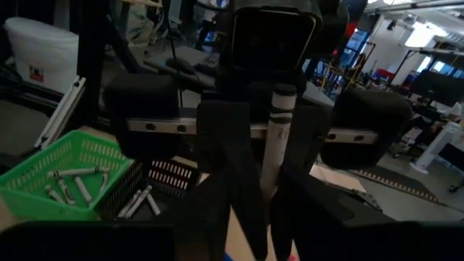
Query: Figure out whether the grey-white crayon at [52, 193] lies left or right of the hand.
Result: left
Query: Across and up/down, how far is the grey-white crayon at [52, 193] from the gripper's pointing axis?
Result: left by 27.1 cm and down by 14.4 cm
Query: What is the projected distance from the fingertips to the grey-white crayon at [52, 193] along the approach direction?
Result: approximately 18.5 cm
